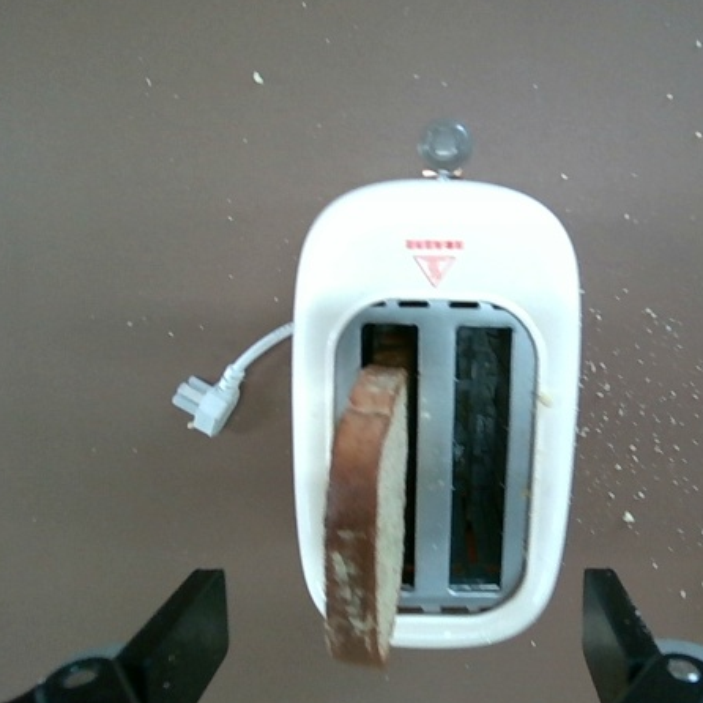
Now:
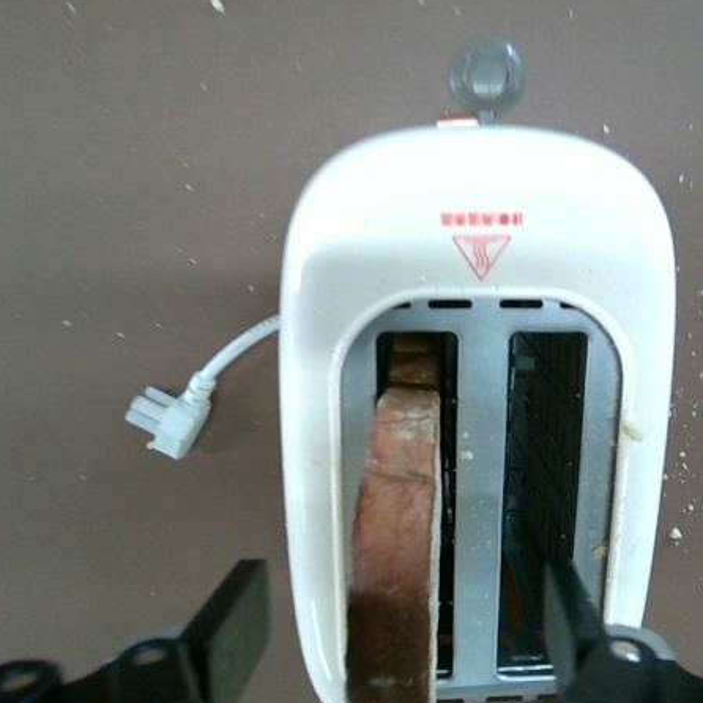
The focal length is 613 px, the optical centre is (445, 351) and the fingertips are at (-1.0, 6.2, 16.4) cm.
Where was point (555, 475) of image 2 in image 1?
[495, 440]
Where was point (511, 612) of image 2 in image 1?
[468, 552]
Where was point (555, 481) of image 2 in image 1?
[495, 445]
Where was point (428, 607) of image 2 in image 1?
[376, 487]
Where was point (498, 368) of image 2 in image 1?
[448, 350]
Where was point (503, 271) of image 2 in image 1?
[450, 281]
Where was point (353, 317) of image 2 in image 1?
[344, 311]
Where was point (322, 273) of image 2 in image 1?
[323, 279]
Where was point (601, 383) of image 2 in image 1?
[523, 365]
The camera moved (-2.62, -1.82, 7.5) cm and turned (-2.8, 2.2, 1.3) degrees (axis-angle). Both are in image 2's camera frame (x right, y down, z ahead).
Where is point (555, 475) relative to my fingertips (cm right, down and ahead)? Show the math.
Same point in image 1: (495, 440)
Lens distortion: small
With the camera's turn undone = (495, 440) rotated by (2.8, -2.2, -1.3) degrees = (473, 409)
Disparity in x = 473 - 555 = -82 px
Pixels from centre = 473 - 445 = 28 px
Depth = (focal length * move right - pixels from centre * move ahead) / disparity = (613 * (-2.62) - 28 * 7.5) / (-82) = (-1606.06 - 210) / (-82) = -1816.06 / (-82) = 22.1 cm
Right of the camera = (x - centre x) * depth / focal length = (555 - 445) * 22.1 / 613 = 4.0 cm
Down from the camera = (y - centre y) * depth / focal length = (475 - 351) * 22.1 / 613 = 4.5 cm
Offset = (right, down, depth) - fingertips = (4.0, 4.5, 22.1) - (-1.0, 6.2, 16.4) = (5.0, -1.7, 5.7) cm
Between the fingers? no
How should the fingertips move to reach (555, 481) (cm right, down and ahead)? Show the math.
Same point in image 1: (495, 445)
Lens distortion: small
With the camera's turn undone = (495, 445) rotated by (2.8, -2.2, -1.3) degrees = (473, 413)
Disparity in x = 473 - 555 = -82 px
Pixels from centre = 473 - 445 = 28 px
Depth = (focal length * move right - pixels from centre * move ahead) / disparity = (613 * (-2.62) - 28 * 7.5) / (-82) = (-1606.06 - 210) / (-82) = -1816.06 / (-82) = 22.1 cm
Right of the camera = (x - centre x) * depth / focal length = (555 - 445) * 22.1 / 613 = 4.0 cm
Down from the camera = (y - centre y) * depth / focal length = (481 - 351) * 22.1 / 613 = 4.7 cm
Offset = (right, down, depth) - fingertips = (4.0, 4.7, 22.1) - (-1.0, 6.2, 16.4) = (5.0, -1.5, 5.7) cm
Between the fingers? no
